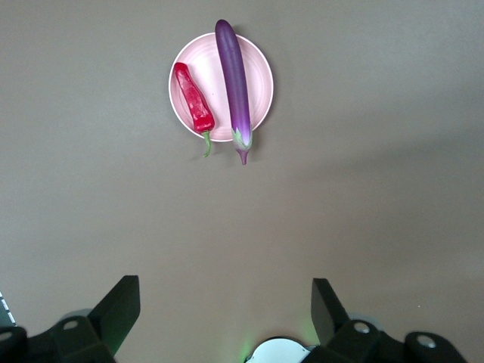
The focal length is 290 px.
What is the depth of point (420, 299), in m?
0.666
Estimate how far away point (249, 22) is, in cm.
54.3
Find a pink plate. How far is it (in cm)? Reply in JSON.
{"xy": [199, 53], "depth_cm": 55.3}
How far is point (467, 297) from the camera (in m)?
0.657
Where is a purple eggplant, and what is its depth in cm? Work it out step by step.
Location: (228, 43)
Endpoints: (224, 20), (247, 153)
Size in pixels = √((247 − 224)² + (153 − 20)²) = 135 px
Actual size ≈ 22.9 cm
Distance from the camera = focal length × actual size / size in pixels = 290 × 22.9 / 135 = 49.2 cm
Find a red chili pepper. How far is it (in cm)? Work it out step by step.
Location: (204, 122)
Endpoints: (182, 62), (210, 141)
Size in pixels = √((210 − 182)² + (141 − 62)²) = 84 px
Actual size ≈ 15.1 cm
Distance from the camera = focal length × actual size / size in pixels = 290 × 15.1 / 84 = 52.1 cm
